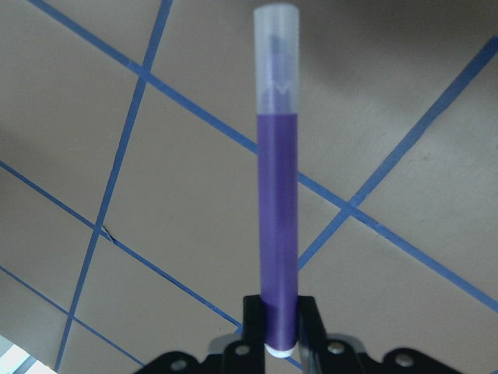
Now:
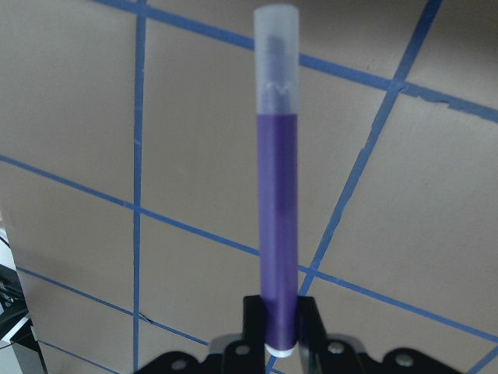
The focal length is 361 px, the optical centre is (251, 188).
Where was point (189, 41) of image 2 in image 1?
out of view
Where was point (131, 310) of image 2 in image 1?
[93, 221]
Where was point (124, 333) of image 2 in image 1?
[75, 251]
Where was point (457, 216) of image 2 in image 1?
out of view
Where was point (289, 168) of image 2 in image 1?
moved
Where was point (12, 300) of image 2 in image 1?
out of view
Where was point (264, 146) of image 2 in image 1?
moved
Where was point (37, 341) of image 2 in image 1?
out of view
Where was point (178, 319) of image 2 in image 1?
[150, 243]
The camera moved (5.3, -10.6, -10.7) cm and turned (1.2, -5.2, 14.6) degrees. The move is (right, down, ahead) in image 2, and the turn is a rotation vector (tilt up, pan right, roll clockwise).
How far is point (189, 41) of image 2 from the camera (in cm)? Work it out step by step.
Match in image 1: out of view, so can't triangulate
Depth by eye ~ 33.7 cm
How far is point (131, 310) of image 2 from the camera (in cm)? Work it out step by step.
Match in image 1: (93, 221)
Lens distortion: small
With the camera's turn undone = (93, 221) rotated by (-1.2, 5.2, -14.6) degrees = (144, 261)
Disparity in y = 261 - 310 = -49 px
Pixels from centre = 261 - 188 = 73 px
Depth = (focal length * move down - pixels from centre * move ahead) / disparity = (361 * (-10.6) - 73 * (-10.7)) / (-49) = (-3826.6 - (-781.1)) / (-49) = -3045.5 / (-49) = 62.2 cm
